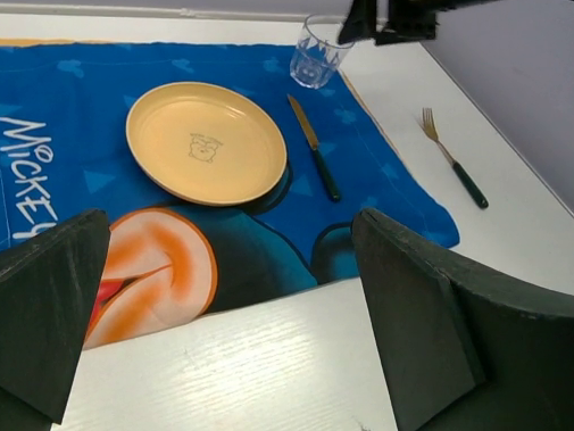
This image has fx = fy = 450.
Would moving the gripper 10 centimetres in its pointing direction leave it still before the placemat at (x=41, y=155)? Answer: yes
Estimate the distance between the fingertips and the plate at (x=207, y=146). Use centimeters. Answer: 41.5 centimetres
Give the distance from the end effector fingertips to the gold knife. Use centimeters. Answer: 44.7 centimetres
What left-right shift would put the TCP in line with the placemat (centimeters)? Answer: left 21.7 centimetres
